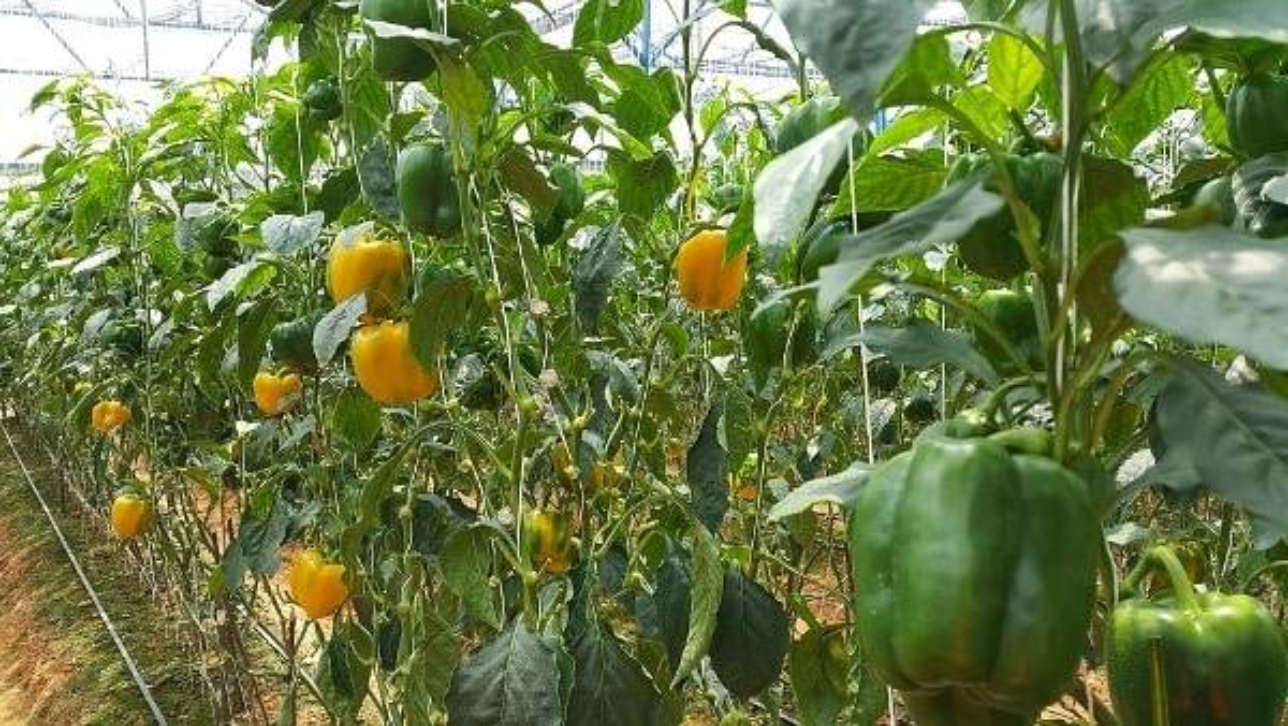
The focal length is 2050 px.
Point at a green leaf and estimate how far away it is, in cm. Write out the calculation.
Pixel: (906, 237)
Edges: (818, 284), (988, 192)
Apparent size = sqrt((988 - 818)**2 + (284 - 192)**2) = 193 px
Actual size ~ 11.7 cm
Depth = focal length * actual size / apparent size = 2050 * 11.7 / 193 = 124.3 cm
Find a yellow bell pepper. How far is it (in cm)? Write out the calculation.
Pixel: (368, 269)
Edges: (333, 243), (402, 297)
Apparent size = sqrt((402 - 333)**2 + (297 - 243)**2) = 88 px
Actual size ~ 9.2 cm
Depth = focal length * actual size / apparent size = 2050 * 9.2 / 88 = 214.3 cm
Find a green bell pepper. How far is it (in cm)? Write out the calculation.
Pixel: (1001, 226)
Edges: (979, 273), (1031, 155)
Apparent size = sqrt((1031 - 979)**2 + (273 - 155)**2) = 129 px
Actual size ~ 8.9 cm
Depth = focal length * actual size / apparent size = 2050 * 8.9 / 129 = 141.4 cm
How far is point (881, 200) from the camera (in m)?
1.60
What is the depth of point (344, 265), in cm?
216.6
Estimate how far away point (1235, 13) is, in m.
1.24
